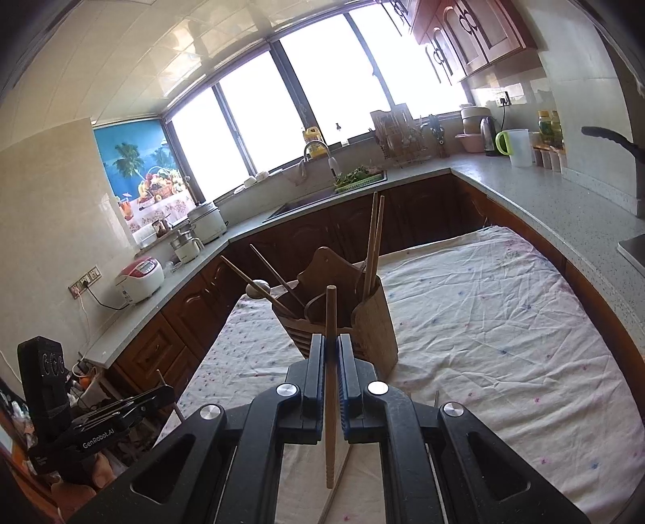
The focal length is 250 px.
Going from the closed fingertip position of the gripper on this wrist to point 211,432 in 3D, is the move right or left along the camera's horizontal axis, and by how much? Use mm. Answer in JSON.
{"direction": "left", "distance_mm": 34}

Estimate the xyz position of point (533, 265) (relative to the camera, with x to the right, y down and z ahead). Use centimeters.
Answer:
(40.0, -2.1, 35.9)

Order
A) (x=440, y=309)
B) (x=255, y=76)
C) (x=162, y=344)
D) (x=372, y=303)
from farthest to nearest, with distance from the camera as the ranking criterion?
1. (x=255, y=76)
2. (x=162, y=344)
3. (x=440, y=309)
4. (x=372, y=303)

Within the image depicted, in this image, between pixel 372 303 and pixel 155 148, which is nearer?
pixel 372 303

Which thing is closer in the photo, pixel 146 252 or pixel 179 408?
pixel 179 408

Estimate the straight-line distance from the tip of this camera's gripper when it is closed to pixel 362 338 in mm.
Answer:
149

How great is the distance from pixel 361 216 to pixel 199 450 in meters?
1.344

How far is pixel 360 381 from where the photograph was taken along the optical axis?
0.277ft

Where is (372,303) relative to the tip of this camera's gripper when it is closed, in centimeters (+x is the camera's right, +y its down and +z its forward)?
(5.0, -0.6, 15.1)

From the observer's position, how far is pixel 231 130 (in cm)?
184.6

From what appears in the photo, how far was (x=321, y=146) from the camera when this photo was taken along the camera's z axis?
163.2cm

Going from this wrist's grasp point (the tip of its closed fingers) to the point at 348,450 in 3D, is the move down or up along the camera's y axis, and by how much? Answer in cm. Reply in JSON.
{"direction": "down", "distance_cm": 17.4}

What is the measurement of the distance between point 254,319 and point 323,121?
68.35 inches

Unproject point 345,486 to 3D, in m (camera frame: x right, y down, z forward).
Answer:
(0.020, 0.238, 0.206)

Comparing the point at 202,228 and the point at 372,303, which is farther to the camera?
the point at 202,228

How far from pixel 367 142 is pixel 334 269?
1559mm

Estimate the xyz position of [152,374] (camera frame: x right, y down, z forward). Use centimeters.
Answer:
(-80.0, 44.6, 85.8)

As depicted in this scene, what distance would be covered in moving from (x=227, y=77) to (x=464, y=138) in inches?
80.49

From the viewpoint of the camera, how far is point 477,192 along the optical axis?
0.781 metres

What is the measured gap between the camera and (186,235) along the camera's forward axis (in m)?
1.463

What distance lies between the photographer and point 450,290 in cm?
42.5

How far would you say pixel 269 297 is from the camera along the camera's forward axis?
1.113ft

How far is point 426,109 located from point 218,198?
79.96 inches

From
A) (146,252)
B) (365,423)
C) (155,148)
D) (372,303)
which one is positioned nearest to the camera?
(365,423)

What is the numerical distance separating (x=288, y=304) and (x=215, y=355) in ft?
1.024

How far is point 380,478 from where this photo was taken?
203 mm

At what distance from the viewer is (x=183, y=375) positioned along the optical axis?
102.2 centimetres
